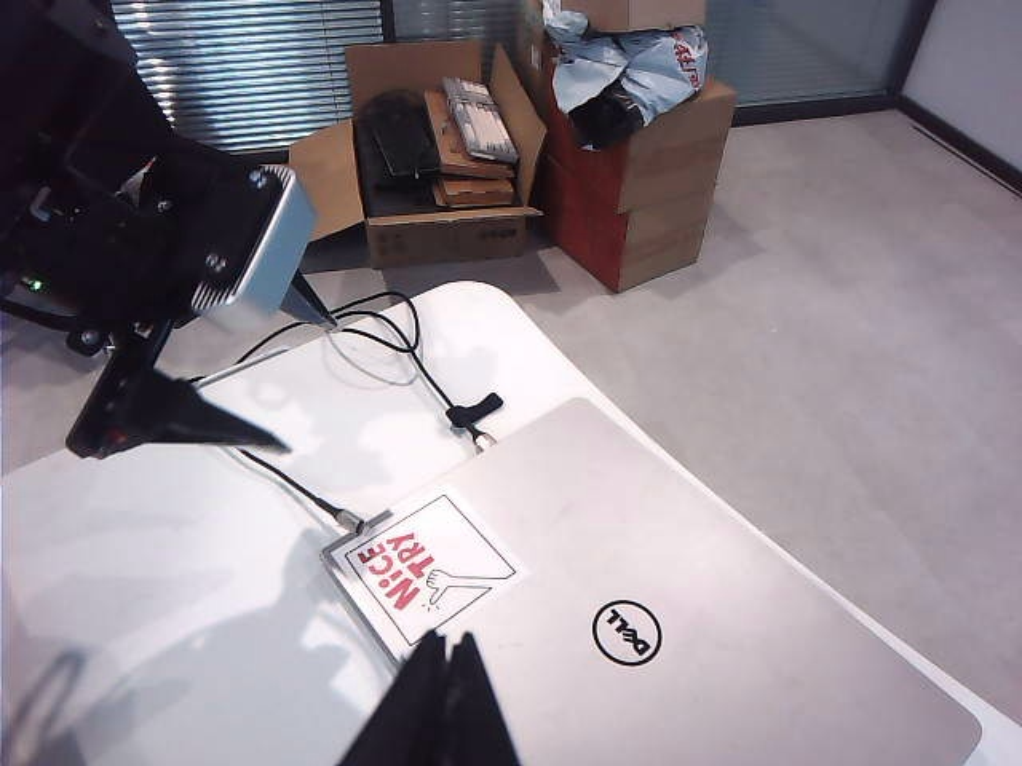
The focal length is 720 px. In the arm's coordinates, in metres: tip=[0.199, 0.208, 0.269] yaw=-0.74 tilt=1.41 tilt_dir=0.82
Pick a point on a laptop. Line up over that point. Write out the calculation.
Laptop: at (644, 629)
Where the gripper would land: below the picture
Gap right in the picture ≈ 0.101 m
Gap up in the picture ≈ 0.182 m
Picture right, in the arm's axes = (cos(yaw), sin(yaw)) = (cos(-0.74), sin(-0.74)) = (0.738, -0.674)
Picture up, in the arm's axes = (-sin(yaw), cos(yaw)) = (0.674, 0.738)
Move = gap right · picture right + gap up · picture up = 0.101 · (0.738, -0.674) + 0.182 · (0.674, 0.738) = (0.197, 0.066) m
New position = tip + move = (0.199, 0.208) + (0.197, 0.066) = (0.396, 0.274) m
Distance to move = √(0.197² + 0.066²) = 0.208 m
Lined up before moving (within 0.02 m)? 0.208 ≥ 0.02, so no
